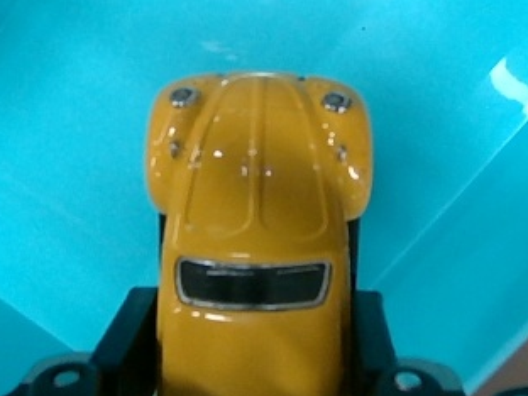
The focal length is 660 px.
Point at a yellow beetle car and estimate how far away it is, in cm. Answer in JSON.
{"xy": [258, 154], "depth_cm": 13.4}
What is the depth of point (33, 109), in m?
0.32
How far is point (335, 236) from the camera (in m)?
0.13
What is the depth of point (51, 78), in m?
0.32
